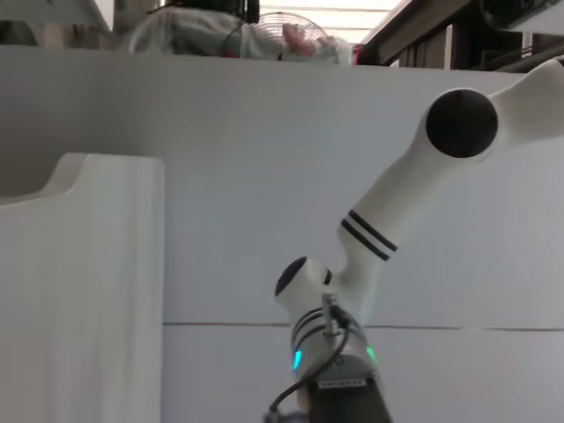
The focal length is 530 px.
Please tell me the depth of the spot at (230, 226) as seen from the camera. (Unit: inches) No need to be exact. I'd estimate 31 inches.
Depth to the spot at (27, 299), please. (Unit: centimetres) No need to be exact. I'd say 27 centimetres.
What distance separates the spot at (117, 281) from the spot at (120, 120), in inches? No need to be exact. approx 13 inches
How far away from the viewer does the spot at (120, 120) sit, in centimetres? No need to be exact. The depth is 74 centimetres.
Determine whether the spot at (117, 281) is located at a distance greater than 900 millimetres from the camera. no
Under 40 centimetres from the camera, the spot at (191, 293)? no
